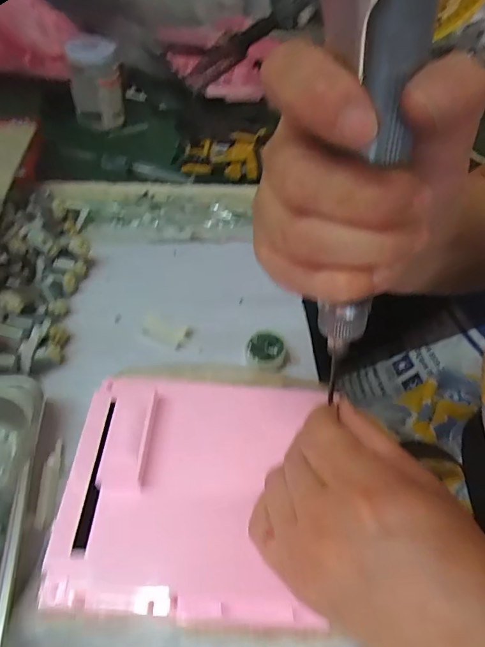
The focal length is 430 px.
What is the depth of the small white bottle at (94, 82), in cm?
55.8
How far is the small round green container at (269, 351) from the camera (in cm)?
35.3
